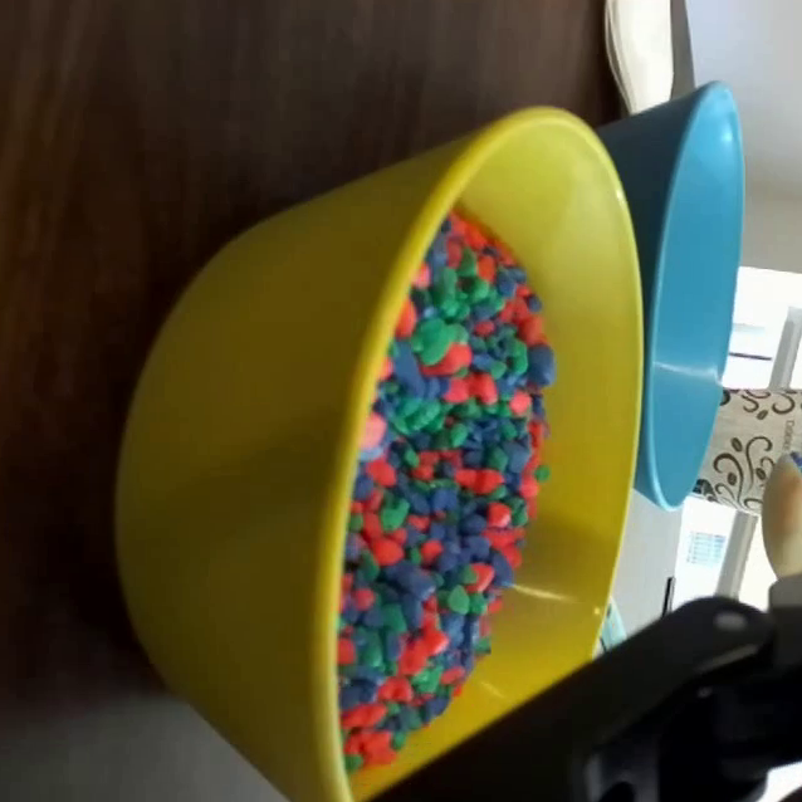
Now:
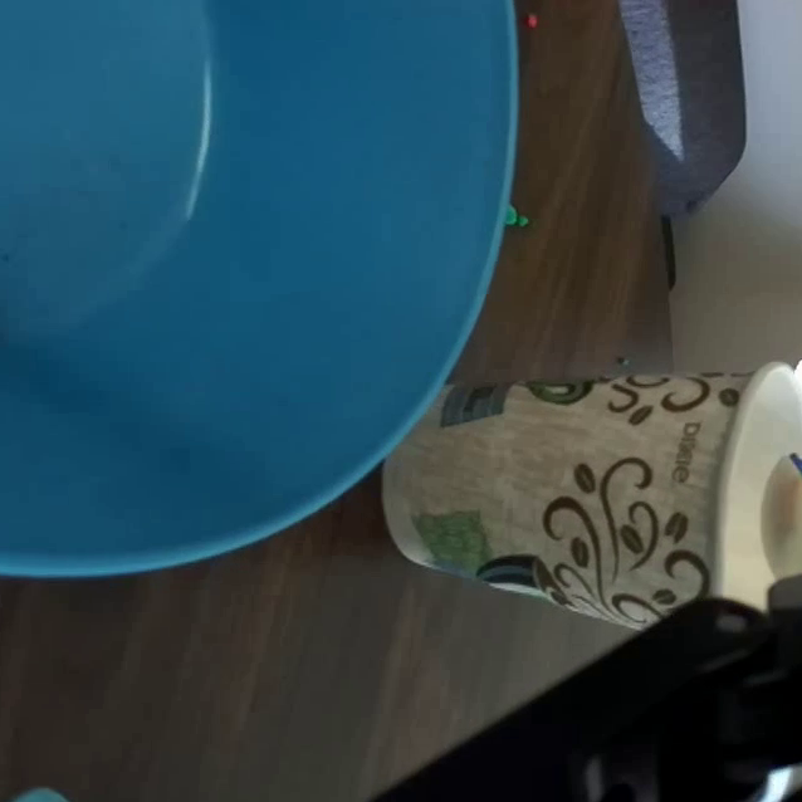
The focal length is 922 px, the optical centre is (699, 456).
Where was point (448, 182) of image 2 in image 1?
[708, 328]
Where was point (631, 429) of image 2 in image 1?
[758, 422]
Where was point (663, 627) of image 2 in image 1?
on the gripper
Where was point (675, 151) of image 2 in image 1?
hidden
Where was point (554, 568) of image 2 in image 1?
[715, 486]
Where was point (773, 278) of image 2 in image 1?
hidden
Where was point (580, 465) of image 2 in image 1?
[733, 439]
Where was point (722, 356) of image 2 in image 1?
hidden
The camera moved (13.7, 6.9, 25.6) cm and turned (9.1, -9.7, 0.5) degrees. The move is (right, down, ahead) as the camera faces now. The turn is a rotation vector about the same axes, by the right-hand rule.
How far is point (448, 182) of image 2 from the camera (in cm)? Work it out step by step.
Match in image 1: (708, 328)
Lens distortion: small
With the camera's turn undone = (708, 328) rotated by (-9.1, 9.7, -0.5) degrees = (865, 474)
Parallax in x = 865 − 448 = 417 px
Pixels from centre = 865 − 699 = 166 px
Depth = (focal length × move right − pixels from centre × move ahead) ÷ parallax = (922 × 13.7 − 166 × 25.6) ÷ 417 = (12631.4 − 4249.6) ÷ 417 = 8381.8 ÷ 417 = 20.1 cm
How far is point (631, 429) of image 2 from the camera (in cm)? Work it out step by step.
Match in image 1: (758, 422)
Lens distortion: small
With the camera's turn undone = (758, 422) rotated by (-9.1, 9.7, -0.5) degrees = (920, 569)
Parallax in x = 920 − 631 = 289 px
Pixels from centre = 920 − 699 = 221 px
Depth = (focal length × move right − pixels from centre × move ahead) ÷ parallax = (922 × 13.7 − 221 × 25.6) ÷ 289 = (12631.4 − 5657.6) ÷ 289 = 6973.8 ÷ 289 = 24.1 cm
